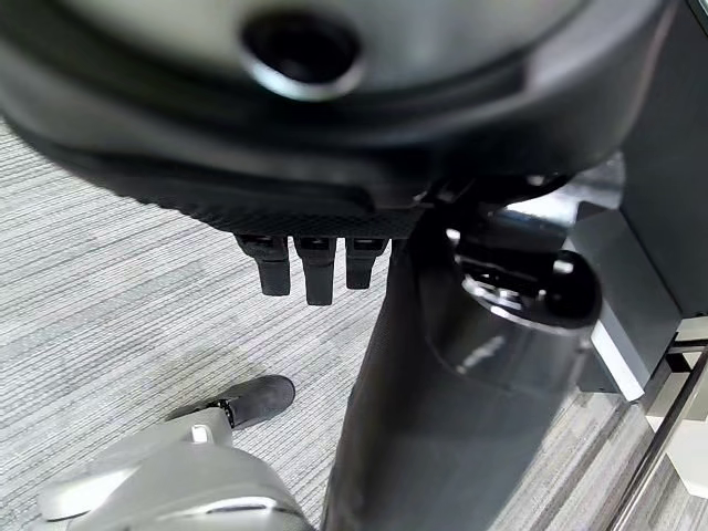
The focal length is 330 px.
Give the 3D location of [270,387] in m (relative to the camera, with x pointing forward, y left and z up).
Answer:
(0.555, 0.165, -0.183)

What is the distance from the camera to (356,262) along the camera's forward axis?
0.514ft

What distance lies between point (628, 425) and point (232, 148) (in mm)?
1224

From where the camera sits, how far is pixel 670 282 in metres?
0.839

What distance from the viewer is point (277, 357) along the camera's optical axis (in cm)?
61.6

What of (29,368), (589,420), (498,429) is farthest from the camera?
(589,420)

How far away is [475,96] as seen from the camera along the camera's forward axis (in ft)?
0.145

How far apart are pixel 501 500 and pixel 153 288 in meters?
0.625

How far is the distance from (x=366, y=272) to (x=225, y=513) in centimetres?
13.6

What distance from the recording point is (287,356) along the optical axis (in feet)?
2.042

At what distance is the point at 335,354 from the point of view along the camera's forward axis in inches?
25.98

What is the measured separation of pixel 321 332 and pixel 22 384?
1.466 ft

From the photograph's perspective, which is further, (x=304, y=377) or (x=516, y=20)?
(x=304, y=377)

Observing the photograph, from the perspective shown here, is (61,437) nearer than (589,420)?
Yes

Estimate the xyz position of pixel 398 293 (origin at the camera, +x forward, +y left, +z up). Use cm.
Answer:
(6.8, -0.6, -0.3)

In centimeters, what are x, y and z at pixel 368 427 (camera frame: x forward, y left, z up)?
(7.2, 0.0, -3.2)

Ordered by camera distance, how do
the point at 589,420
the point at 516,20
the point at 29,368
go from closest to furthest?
the point at 516,20
the point at 29,368
the point at 589,420

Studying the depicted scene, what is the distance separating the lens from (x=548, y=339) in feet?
0.170

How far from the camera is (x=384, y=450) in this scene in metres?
0.070

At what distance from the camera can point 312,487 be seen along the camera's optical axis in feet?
1.975

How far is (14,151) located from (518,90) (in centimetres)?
77.0

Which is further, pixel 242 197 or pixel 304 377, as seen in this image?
pixel 304 377

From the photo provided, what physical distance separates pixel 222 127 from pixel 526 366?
2.34 inches
